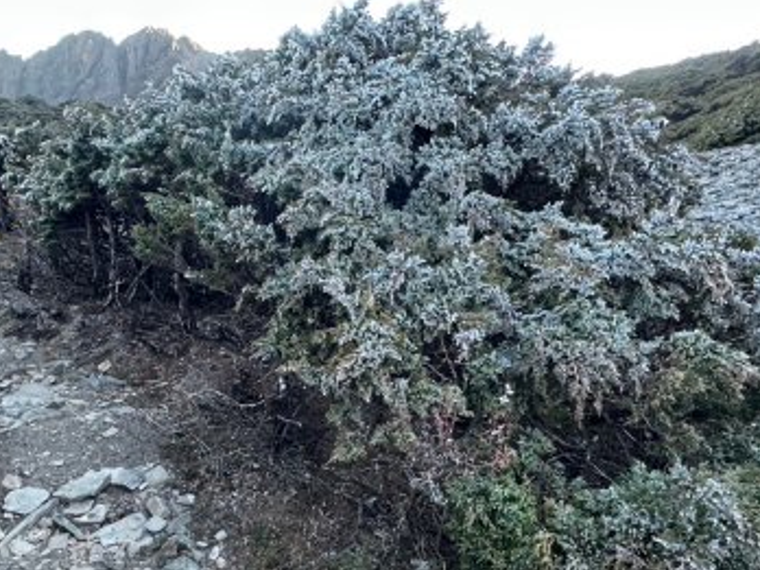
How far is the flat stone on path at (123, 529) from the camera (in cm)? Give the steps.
Endpoints: (98, 542), (145, 520)
Actual size: about 32.4 cm
Size in the image = sqrt((145 - 98)^2 + (542 - 520)^2) = 52 px
Focal length: about 590 px
Distance from the camera = focal length * actual size / size in the image = 590 * 32.4 / 52 = 367.6 cm
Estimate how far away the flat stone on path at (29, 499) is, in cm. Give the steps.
Endpoints: (4, 497), (49, 497)
Actual size: about 29.9 cm
Size in the image = 49 - 4 = 45 px
Distance from the camera = focal length * actual size / size in the image = 590 * 29.9 / 45 = 392.0 cm
